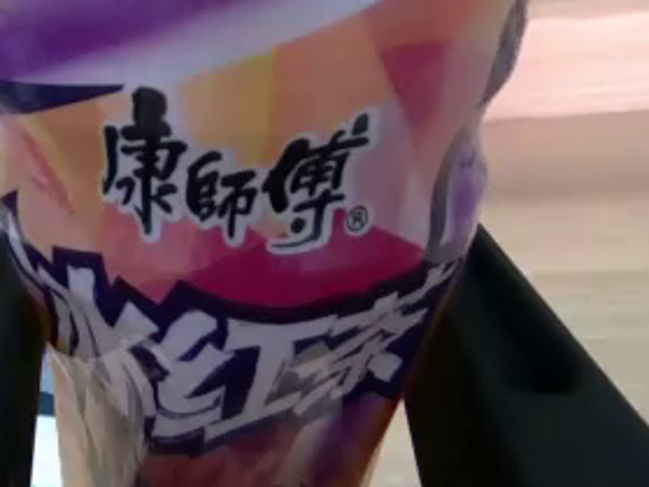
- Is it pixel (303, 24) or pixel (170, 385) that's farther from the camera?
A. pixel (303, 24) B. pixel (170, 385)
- B
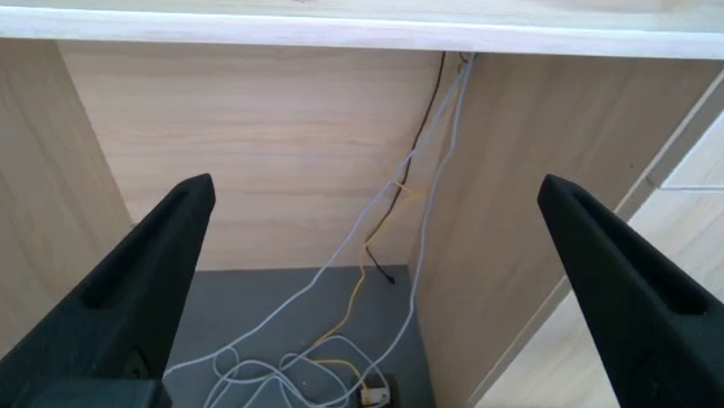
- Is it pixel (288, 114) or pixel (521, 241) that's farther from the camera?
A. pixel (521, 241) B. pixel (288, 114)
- B
